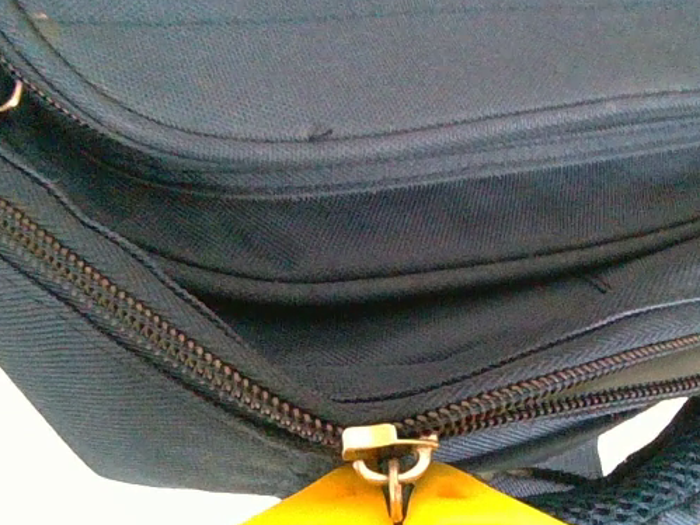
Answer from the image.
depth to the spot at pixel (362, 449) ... 8 centimetres
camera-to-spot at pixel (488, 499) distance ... 7 centimetres
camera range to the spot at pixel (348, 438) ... 8 centimetres
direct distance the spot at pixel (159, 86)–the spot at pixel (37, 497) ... 13 centimetres
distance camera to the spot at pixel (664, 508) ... 11 centimetres
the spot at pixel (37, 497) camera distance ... 16 centimetres
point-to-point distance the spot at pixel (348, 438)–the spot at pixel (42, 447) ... 12 centimetres
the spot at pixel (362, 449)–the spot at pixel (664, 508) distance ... 8 centimetres
